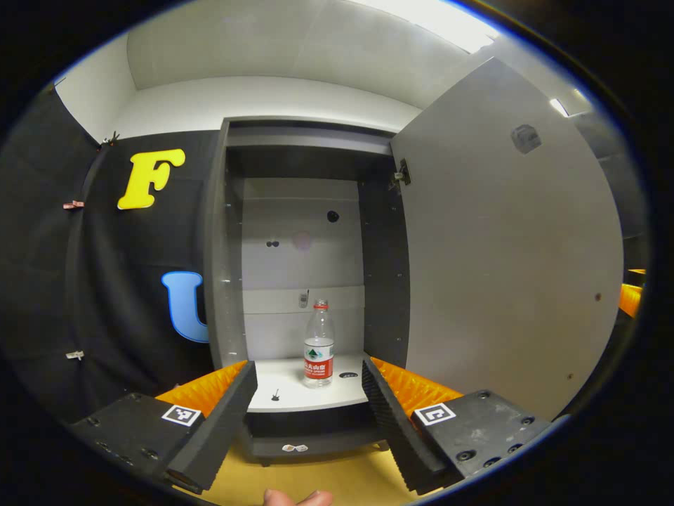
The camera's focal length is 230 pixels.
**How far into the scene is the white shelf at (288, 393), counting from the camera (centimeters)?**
36.9 cm

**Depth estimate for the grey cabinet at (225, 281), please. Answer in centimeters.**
36.2 cm

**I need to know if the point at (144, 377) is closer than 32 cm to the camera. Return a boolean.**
false

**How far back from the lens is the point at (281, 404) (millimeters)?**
323 mm

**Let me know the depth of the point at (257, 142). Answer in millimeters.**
354 mm

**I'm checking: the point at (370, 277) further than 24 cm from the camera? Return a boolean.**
true

